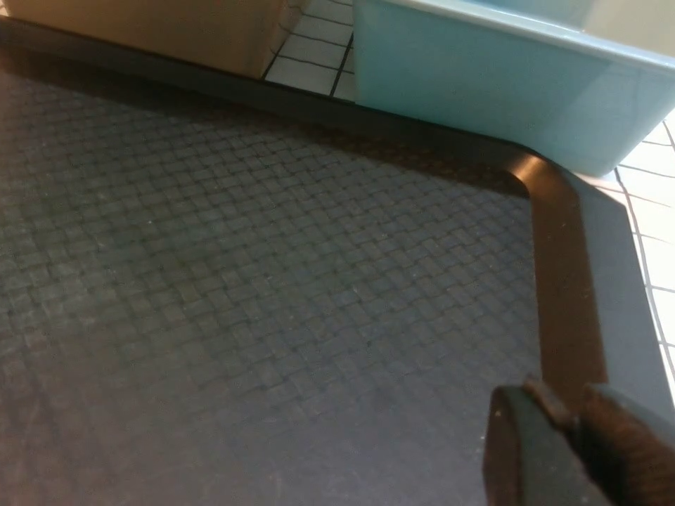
does the camera sit more than 400 millimetres from the spot at (302, 336)
Answer yes or no.
Answer:
No.
I wonder if the spot at (114, 297) is further away from the camera than the spot at (81, 464). Answer yes or no.
Answer:
Yes.
Determine the distance from the spot at (114, 297) to the spot at (536, 354). Roughly is fine. Answer in a sentence.
Answer:
distance from the spot at (114, 297) to the spot at (536, 354) is roughly 170 millimetres
Do you think the spot at (190, 46) or the spot at (75, 258) is closer to the camera? Answer in a sentence.
Answer:
Depth-wise, of the spot at (190, 46) and the spot at (75, 258), the nearer is the spot at (75, 258).
depth from camera for the spot at (536, 354)
Roughly is fine. Tell me briefly.
Answer:
The spot at (536, 354) is at a depth of 264 millimetres.
What's the distance from my viewpoint to the spot at (517, 86)? Roughly is fine. Answer in a sentence.
Answer:
In camera coordinates, the spot at (517, 86) has a depth of 338 millimetres.
how far the spot at (75, 258) from the spot at (81, 464)
Roughly is fine. Answer in a sentence.
Answer:
The distance of the spot at (75, 258) from the spot at (81, 464) is about 91 millimetres.
